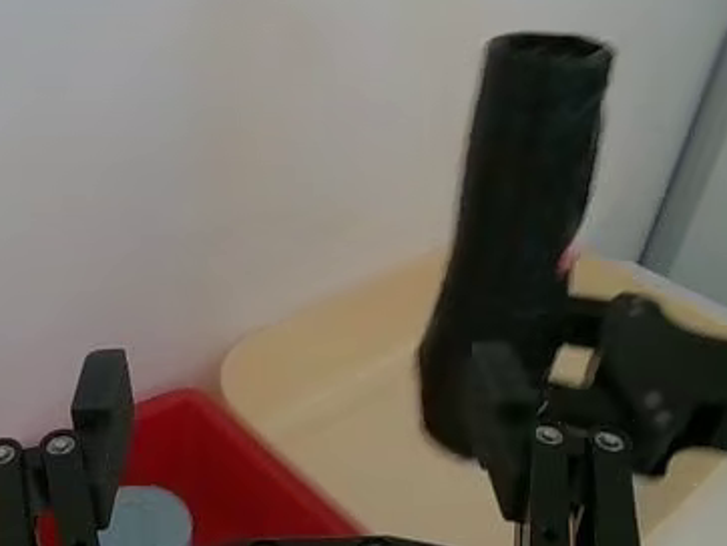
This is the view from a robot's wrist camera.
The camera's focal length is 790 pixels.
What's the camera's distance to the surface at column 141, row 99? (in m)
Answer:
~0.390 meters
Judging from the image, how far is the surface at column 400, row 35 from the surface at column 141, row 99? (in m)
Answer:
~0.199 meters
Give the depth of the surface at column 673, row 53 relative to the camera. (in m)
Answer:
~0.852 meters
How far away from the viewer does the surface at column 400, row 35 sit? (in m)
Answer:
~0.521 meters
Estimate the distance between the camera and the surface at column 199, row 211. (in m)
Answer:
~0.455 meters
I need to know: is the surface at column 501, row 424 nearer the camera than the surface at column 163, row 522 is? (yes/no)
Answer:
yes
